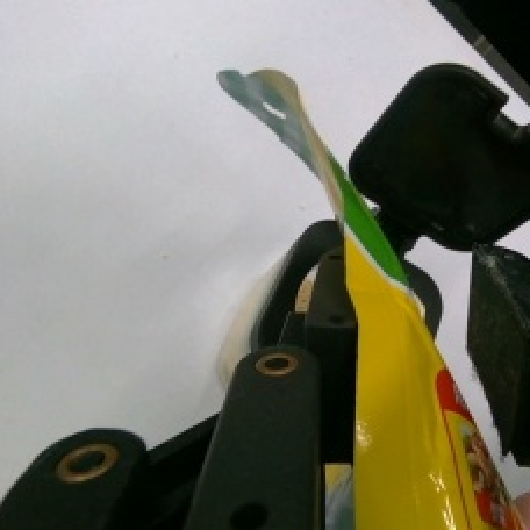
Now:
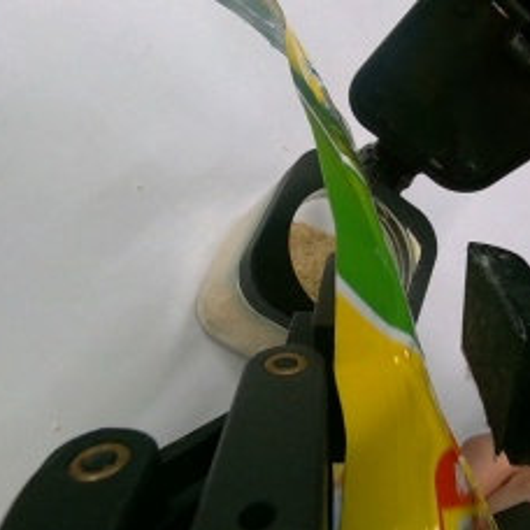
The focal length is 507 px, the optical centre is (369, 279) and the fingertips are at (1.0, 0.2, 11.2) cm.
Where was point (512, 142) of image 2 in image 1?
[509, 205]
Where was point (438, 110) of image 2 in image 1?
[433, 180]
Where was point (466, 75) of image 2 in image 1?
[455, 150]
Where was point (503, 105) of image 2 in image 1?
[493, 174]
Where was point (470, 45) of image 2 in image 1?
[456, 124]
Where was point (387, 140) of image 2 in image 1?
[388, 207]
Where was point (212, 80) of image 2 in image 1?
[230, 151]
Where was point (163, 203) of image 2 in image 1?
[187, 269]
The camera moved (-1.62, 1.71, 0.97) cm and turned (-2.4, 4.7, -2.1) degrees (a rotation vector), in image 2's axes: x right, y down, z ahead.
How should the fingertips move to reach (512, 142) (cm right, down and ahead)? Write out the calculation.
Match in image 1: (509, 205)
Lens distortion: small
Corrected for the turn = (509, 205) rotated by (2.4, -4.7, 2.1) degrees = (469, 189)
Shift in y = 189 - 142 = 47 px
Pixels from centre = 189 - 279 = -90 px
Depth = (focal length * move down - pixels from centre * move ahead) / shift = (507 * 1.71 - (-90) * 0.97) / 47 = (866.97 - (-87.3)) / 47 = 954.27 / 47 = 20.3 cm
Right of the camera = (x - centre x) * depth / focal length = (512 - 369) * 20.3 / 507 = 5.7 cm
Down from the camera = (y - centre y) * depth / focal length = (142 - 279) * 20.3 / 507 = -5.5 cm
Offset = (right, down, depth) - fingertips = (5.7, -5.5, 20.3) - (1.0, 0.2, 11.2) = (4.7, -5.7, 9.1) cm
Between the fingers? no
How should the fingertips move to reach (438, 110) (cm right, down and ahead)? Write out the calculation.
Match in image 1: (433, 180)
Lens distortion: small
Corrected for the turn = (433, 180) rotated by (2.4, -4.7, 2.1) degrees = (395, 160)
Shift in y = 160 - 110 = 50 px
Pixels from centre = 160 - 279 = -119 px
Depth = (focal length * move down - pixels from centre * move ahead) / shift = (507 * 1.71 - (-119) * 0.97) / 50 = (866.97 - (-115.43)) / 50 = 982.4 / 50 = 19.6 cm
Right of the camera = (x - centre x) * depth / focal length = (438 - 369) * 19.6 / 507 = 2.7 cm
Down from the camera = (y - centre y) * depth / focal length = (110 - 279) * 19.6 / 507 = -6.5 cm
Offset = (right, down, depth) - fingertips = (2.7, -6.5, 19.6) - (1.0, 0.2, 11.2) = (1.7, -6.7, 8.4) cm
Between the fingers? no
